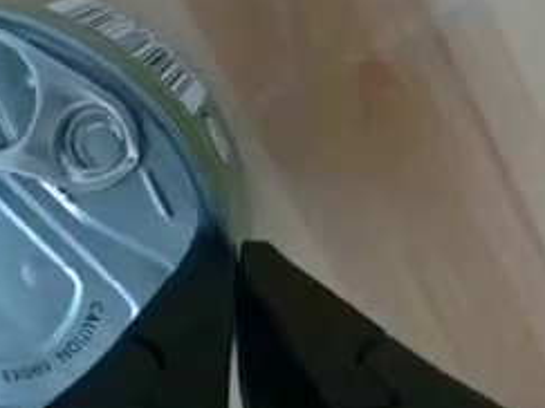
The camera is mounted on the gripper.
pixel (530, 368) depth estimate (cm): 13.0
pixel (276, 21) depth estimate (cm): 10.9
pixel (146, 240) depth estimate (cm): 10.3
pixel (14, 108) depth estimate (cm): 9.5
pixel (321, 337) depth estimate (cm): 7.7
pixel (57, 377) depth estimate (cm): 11.2
